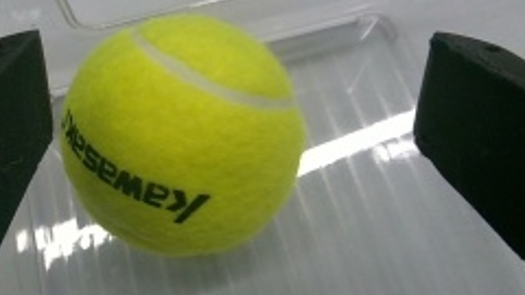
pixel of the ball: column 182, row 134
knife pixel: not in frame
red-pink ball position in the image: no red-pink ball in this image
